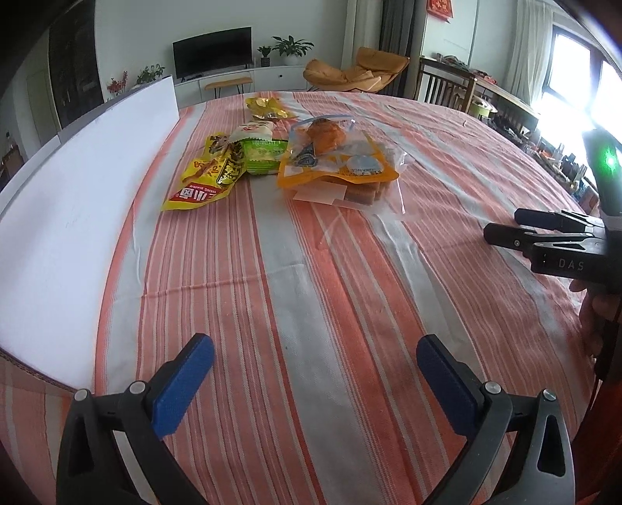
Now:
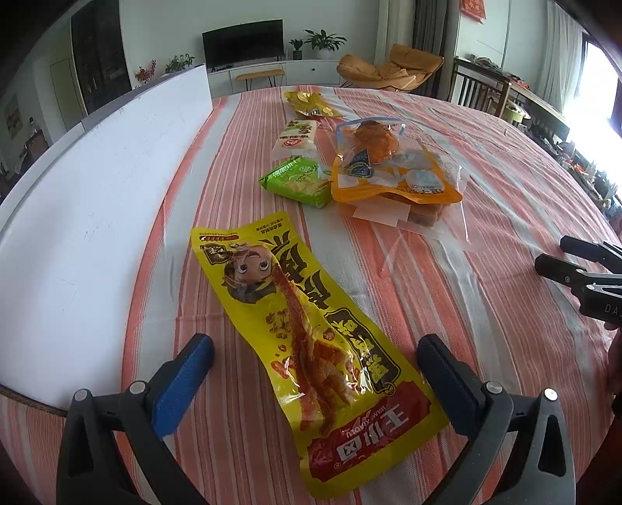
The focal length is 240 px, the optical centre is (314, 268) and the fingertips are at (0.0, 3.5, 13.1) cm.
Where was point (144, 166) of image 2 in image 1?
[115, 171]
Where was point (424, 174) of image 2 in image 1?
[365, 159]
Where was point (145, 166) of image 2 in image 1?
[117, 171]
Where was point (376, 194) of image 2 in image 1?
[315, 178]
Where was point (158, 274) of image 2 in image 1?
[128, 262]
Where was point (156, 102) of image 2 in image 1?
[126, 113]
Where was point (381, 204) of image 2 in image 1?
[320, 187]
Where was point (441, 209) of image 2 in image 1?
[379, 188]
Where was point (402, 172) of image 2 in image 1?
[344, 159]
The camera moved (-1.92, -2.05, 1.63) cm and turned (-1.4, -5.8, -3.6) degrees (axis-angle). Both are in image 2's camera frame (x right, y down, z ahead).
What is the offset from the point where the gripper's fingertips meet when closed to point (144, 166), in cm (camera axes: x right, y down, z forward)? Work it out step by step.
In image 1: (115, 171)
Lens distortion: too large to triangulate
Estimated depth ~ 14.3 cm
Right of the camera ~ -13.6 cm
Down from the camera ~ -8.1 cm
Offset = (right, down, depth) - fingertips = (-13.6, -8.1, 14.3) - (0.0, 3.5, 13.1) = (-13.6, -11.6, 1.2) cm
Between the fingers? no
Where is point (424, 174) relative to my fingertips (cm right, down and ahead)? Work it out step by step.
In image 1: (365, 159)
Lens distortion: too large to triangulate
Estimated depth ~ 16.1 cm
Right of the camera ~ 8.4 cm
Down from the camera ~ -7.2 cm
Offset = (right, down, depth) - fingertips = (8.4, -7.2, 16.1) - (0.0, 3.5, 13.1) = (8.4, -10.7, 3.0) cm
Between the fingers? no
